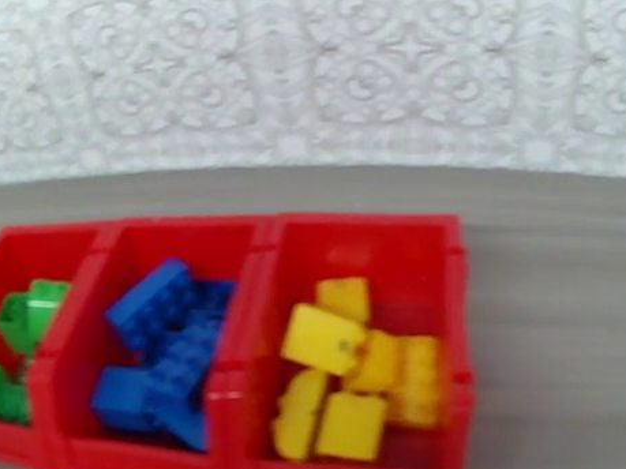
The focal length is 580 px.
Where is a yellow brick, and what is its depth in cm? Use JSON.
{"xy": [343, 296], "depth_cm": 37.6}
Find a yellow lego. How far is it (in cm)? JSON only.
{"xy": [353, 420], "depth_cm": 31.3}
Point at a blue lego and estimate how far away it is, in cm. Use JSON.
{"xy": [157, 306], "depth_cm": 36.9}
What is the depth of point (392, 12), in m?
0.440
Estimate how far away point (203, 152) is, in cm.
57.8
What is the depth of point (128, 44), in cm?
48.9
